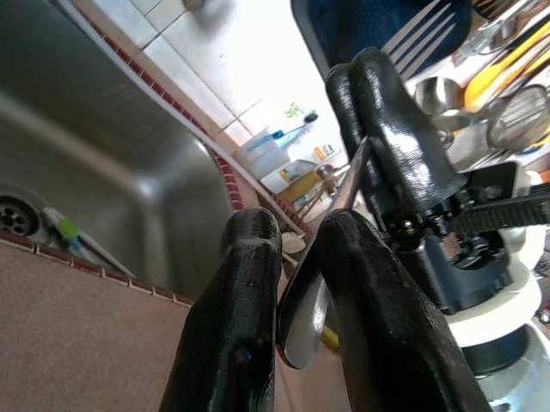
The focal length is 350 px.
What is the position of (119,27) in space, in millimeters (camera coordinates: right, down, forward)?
(-214, -243, 458)

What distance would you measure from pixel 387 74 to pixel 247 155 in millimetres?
450

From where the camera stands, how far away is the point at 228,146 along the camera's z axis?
23.75 inches

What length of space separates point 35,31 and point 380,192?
40.6cm

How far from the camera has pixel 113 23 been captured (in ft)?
1.47

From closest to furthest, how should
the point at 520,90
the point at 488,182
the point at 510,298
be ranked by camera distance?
the point at 510,298 → the point at 488,182 → the point at 520,90

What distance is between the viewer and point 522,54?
652mm

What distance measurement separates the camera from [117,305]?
197mm

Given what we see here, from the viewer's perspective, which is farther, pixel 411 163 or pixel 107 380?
pixel 107 380

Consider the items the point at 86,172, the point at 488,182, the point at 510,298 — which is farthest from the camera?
the point at 86,172

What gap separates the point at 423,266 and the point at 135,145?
18.12 inches

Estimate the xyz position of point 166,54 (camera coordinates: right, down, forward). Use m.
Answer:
(-0.166, -0.226, 0.503)

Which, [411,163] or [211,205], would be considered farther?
[211,205]

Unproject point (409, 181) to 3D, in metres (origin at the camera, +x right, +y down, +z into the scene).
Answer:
(0.051, -0.011, 0.136)

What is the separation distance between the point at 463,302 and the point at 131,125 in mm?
460

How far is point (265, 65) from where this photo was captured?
56.9 centimetres

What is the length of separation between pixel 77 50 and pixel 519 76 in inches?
30.88

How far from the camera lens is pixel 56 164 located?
427 millimetres

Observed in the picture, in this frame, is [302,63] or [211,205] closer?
[211,205]

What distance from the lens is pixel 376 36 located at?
540mm

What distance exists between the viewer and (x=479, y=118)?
74.8cm

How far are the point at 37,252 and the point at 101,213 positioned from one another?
305 mm

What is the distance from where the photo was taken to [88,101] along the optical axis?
0.43 meters
